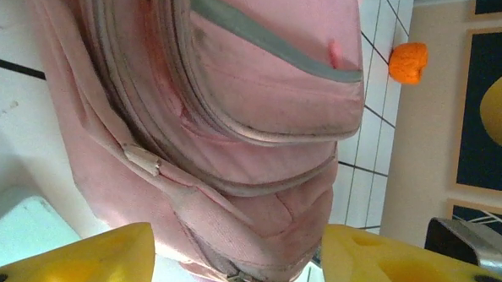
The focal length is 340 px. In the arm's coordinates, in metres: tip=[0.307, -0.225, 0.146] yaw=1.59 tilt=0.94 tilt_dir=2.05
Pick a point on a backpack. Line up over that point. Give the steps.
Backpack: pixel (199, 31)
Spot straight below the gripper: (39, 164)
Offset right in the image ≈ 0.027 m
Offset up in the image ≈ 0.063 m
Image right, in the arm's axes = (cos(yaw), sin(yaw)) = (cos(1.59), sin(1.59)) = (-0.019, 1.000)
Image up, in the arm's axes = (-sin(yaw), cos(yaw)) = (-1.000, -0.019)
Move = offset right * image right + offset up * image up = 0.027 * (-0.019, 1.000) + 0.063 * (-1.000, -0.019) = (-0.064, 0.026) m
Goal = tip + move = (0.307, -0.225) + (-0.064, 0.026) = (0.243, -0.199) m
Distance to move = sqrt((-0.064)^2 + 0.026^2) = 0.069 m
Lined up before moving (within 0.02 m)? 0.069 >= 0.02, so no
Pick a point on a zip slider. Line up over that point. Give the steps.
Zip slider: pixel (148, 160)
Spot straight below the gripper: (39, 164)
Offset right in the image ≈ 0.004 m
Offset up in the image ≈ 0.014 m
Image right, in the arm's axes = (cos(yaw), sin(yaw)) = (cos(1.59), sin(1.59)) = (-0.019, 1.000)
Image up, in the arm's axes = (-sin(yaw), cos(yaw)) = (-1.000, -0.019)
Move = offset right * image right + offset up * image up = 0.004 * (-0.019, 1.000) + 0.014 * (-1.000, -0.019) = (-0.014, 0.004) m
Goal = tip + move = (0.307, -0.225) + (-0.014, 0.004) = (0.293, -0.221) m
Distance to move = sqrt((-0.014)^2 + 0.004^2) = 0.015 m
Lined up before moving (within 0.02 m)? 0.015 < 0.02, so yes
